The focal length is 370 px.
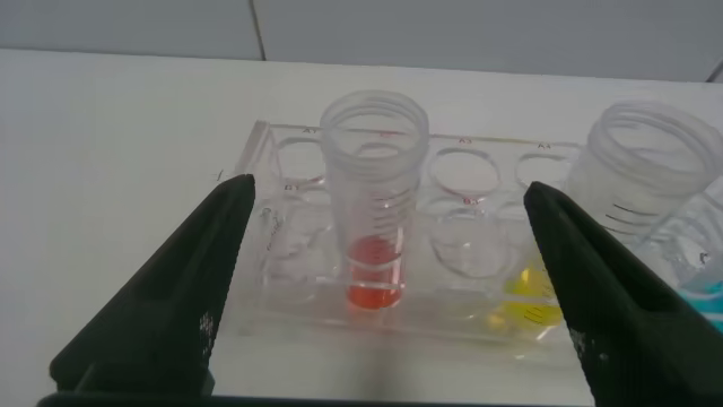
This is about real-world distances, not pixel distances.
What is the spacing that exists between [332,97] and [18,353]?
10.02 inches

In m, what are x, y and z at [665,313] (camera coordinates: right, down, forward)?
(0.062, 0.021, 0.073)

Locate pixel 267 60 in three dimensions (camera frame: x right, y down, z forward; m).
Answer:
(-0.086, -0.138, 0.344)

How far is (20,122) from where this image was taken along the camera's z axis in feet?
0.950

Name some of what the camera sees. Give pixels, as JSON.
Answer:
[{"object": "clear rack", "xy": [296, 296]}]

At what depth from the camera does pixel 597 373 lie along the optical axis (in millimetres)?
83

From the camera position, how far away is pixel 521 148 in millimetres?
272

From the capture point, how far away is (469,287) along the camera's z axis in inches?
7.55

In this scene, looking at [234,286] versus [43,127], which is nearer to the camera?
[234,286]

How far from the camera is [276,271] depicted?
20.2cm

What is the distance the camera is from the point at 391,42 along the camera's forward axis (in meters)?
0.319

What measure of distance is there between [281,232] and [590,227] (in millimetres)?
164

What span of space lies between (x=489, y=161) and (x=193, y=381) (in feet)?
0.774

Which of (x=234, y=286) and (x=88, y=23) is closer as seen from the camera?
(x=234, y=286)

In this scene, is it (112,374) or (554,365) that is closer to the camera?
(112,374)

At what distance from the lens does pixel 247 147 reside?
0.265m

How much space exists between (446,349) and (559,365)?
54 mm

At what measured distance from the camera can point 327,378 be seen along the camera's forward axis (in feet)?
0.563
